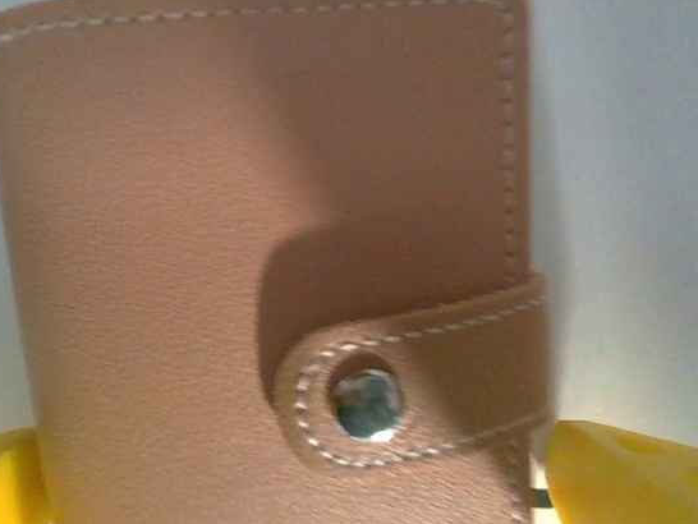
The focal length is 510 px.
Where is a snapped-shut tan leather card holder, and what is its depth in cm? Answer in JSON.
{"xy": [238, 187], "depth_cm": 6.5}
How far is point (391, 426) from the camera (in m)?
0.070
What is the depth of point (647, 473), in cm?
6.9
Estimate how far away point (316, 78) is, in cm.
6.4
